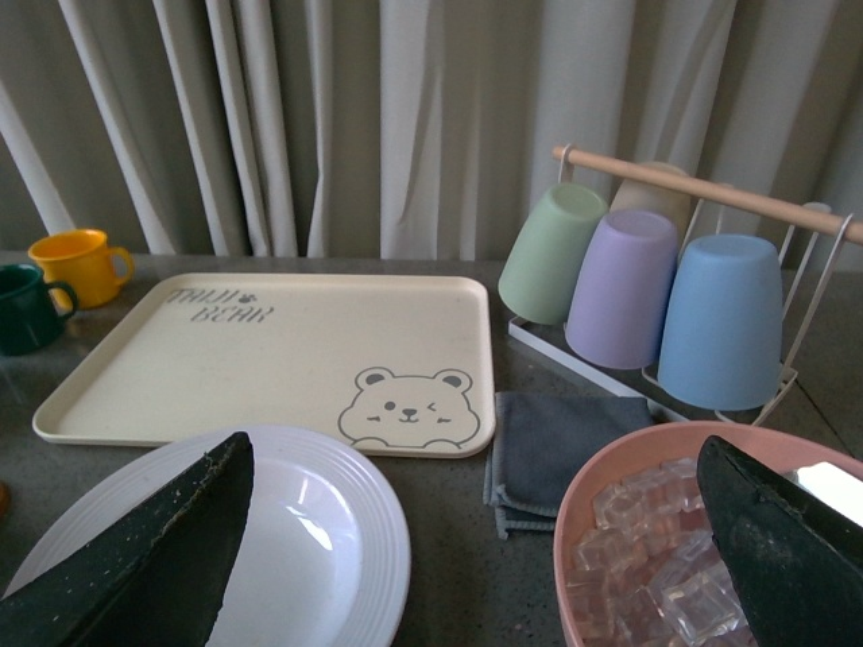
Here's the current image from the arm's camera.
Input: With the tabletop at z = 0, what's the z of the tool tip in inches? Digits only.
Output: 9.1
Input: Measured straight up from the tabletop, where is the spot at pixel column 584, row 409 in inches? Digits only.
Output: 0.6
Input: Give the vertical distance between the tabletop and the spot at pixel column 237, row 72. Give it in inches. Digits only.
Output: 8.9
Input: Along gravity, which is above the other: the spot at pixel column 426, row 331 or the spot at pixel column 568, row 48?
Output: spot at pixel column 568, row 48
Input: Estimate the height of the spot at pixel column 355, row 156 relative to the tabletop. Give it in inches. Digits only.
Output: 5.1
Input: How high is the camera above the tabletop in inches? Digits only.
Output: 12.0
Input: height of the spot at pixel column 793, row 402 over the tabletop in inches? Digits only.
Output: 0.0
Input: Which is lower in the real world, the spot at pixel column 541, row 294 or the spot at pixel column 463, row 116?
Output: spot at pixel column 541, row 294
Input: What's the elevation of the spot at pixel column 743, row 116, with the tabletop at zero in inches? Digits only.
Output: 7.1
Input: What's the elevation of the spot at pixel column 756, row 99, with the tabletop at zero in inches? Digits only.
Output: 7.8
